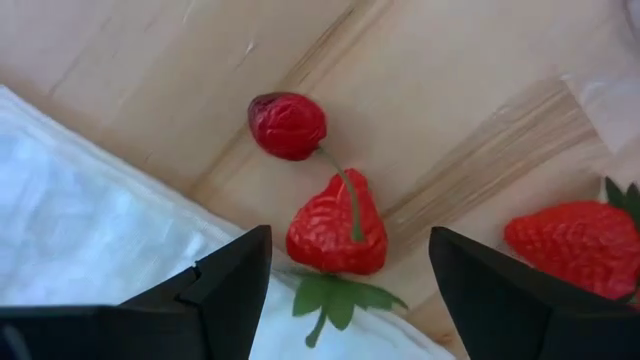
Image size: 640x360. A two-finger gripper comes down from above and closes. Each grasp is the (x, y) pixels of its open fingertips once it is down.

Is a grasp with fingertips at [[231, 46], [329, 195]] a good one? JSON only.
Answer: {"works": false, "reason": "blocked"}

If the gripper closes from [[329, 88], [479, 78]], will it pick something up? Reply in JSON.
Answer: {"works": false, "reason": "misses"}

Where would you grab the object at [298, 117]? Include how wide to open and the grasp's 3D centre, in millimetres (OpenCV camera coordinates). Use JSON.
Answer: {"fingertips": [[215, 105], [355, 144]], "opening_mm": 45, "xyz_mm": [-11, -18, 102]}

